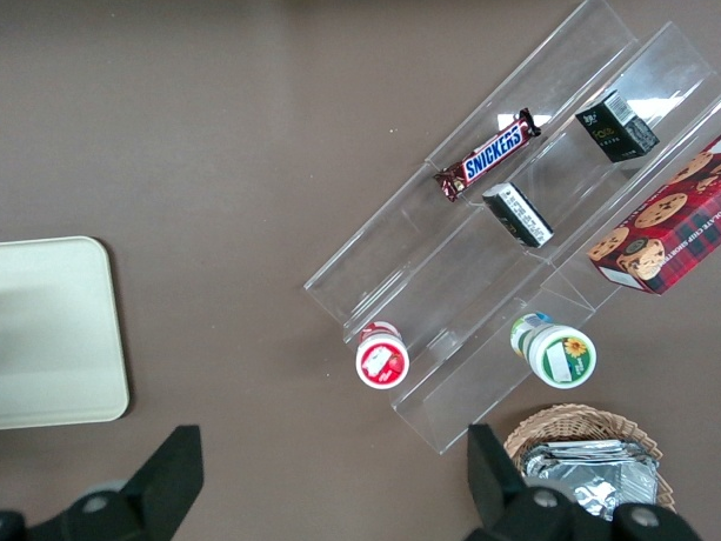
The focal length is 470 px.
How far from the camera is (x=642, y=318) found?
1.984 ft

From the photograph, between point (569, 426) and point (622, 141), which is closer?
point (622, 141)

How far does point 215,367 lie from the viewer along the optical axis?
631 millimetres

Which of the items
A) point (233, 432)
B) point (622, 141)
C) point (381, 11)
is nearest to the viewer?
point (622, 141)

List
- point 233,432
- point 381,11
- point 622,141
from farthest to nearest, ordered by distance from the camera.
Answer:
point 233,432 → point 381,11 → point 622,141

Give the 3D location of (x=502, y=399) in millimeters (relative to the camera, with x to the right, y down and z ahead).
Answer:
(190, 172, 622)

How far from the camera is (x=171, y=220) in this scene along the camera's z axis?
0.61 m

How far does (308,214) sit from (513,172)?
0.860 ft

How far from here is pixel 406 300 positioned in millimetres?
611

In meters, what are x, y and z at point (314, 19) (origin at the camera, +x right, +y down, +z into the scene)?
(-0.057, -0.311, 0.579)

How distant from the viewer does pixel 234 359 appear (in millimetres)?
629

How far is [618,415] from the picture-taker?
605 mm

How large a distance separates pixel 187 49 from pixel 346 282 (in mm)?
352

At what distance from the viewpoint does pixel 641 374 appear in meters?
0.61

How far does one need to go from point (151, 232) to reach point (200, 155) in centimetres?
11.9

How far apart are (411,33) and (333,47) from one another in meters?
0.10

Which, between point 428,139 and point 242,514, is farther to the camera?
point 242,514

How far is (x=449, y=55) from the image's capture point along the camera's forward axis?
1.905 feet

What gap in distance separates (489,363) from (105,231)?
20.45 inches

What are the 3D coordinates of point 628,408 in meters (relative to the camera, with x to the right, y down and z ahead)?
(0.356, 0.184, 0.619)

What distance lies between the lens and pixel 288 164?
599 mm

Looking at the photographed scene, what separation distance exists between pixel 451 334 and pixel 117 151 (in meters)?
0.49

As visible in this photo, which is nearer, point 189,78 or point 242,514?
point 189,78
